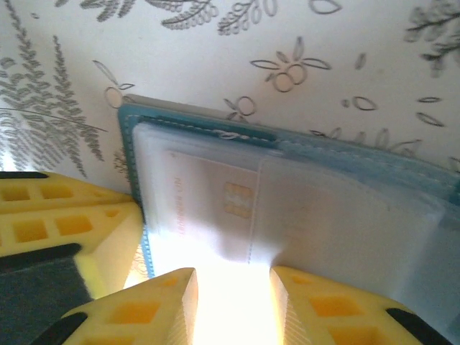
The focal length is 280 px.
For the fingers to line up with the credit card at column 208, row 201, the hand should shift 9 mm to the left.
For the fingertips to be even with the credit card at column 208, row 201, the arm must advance 14 mm.
